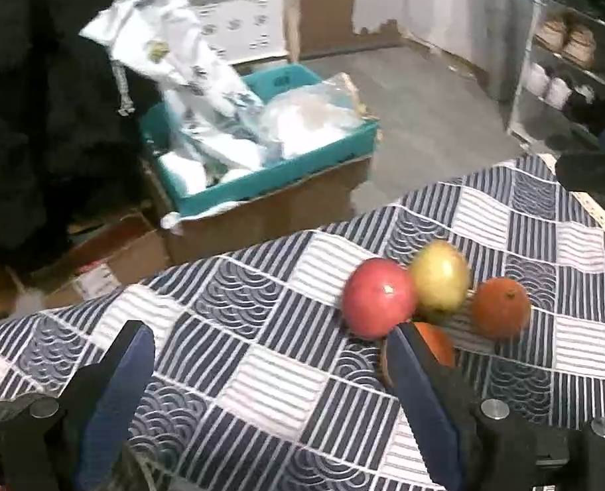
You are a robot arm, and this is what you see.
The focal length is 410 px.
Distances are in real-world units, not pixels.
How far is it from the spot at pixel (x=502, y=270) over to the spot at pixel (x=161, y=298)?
Approximately 0.377 meters
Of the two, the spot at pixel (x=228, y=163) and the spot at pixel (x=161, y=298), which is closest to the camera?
The spot at pixel (x=161, y=298)
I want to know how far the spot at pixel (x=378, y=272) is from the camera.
Approximately 0.346 meters
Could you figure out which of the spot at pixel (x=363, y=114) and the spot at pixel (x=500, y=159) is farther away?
The spot at pixel (x=500, y=159)
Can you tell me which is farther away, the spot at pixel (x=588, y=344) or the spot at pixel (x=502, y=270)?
The spot at pixel (x=502, y=270)
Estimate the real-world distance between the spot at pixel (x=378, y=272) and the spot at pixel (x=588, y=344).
Approximately 0.268 meters
